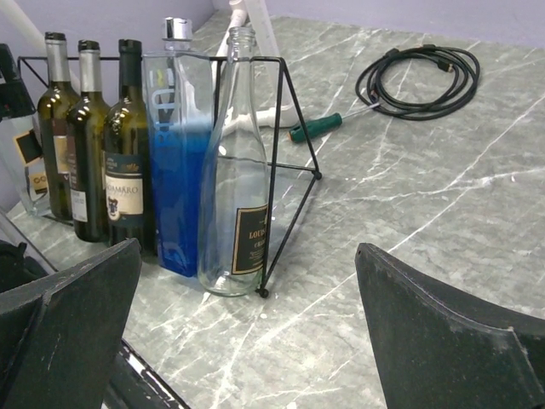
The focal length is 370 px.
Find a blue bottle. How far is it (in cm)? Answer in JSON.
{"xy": [177, 67], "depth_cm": 42.0}
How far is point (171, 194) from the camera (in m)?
0.46
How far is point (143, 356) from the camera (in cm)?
47.9
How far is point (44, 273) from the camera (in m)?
0.60
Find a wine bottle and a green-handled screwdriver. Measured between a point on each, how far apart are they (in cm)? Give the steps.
Wine bottle: pixel (87, 114), depth ≈ 52.3 cm
Green-handled screwdriver: pixel (324, 123), depth ≈ 58.7 cm
Offset in the image plane ≈ 34.9 cm
Depth offset = 58.7 - 52.3 = 6.4 cm
Total distance = √(offset in the image plane² + depth offset²) = √(34.9² + 6.4²) = 35.5 cm
